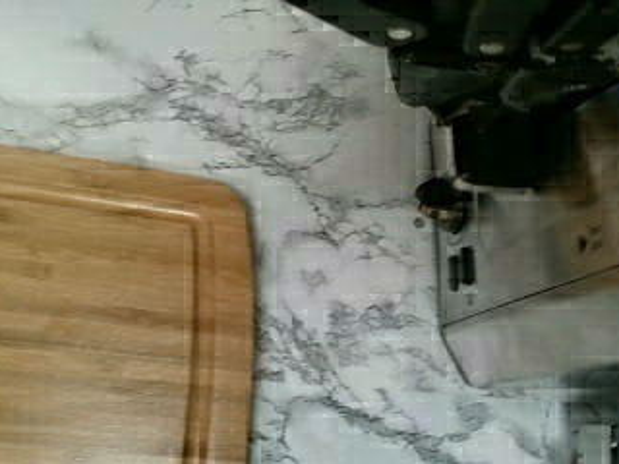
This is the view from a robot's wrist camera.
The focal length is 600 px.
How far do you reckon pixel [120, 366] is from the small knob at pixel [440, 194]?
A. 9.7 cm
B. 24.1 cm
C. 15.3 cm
C. 15.3 cm
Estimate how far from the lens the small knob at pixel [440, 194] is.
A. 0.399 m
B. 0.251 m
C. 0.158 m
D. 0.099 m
B. 0.251 m
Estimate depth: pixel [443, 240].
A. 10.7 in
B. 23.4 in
A. 10.7 in
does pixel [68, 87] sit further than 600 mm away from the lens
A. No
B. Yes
A. No
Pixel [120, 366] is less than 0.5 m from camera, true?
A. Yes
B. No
A. Yes
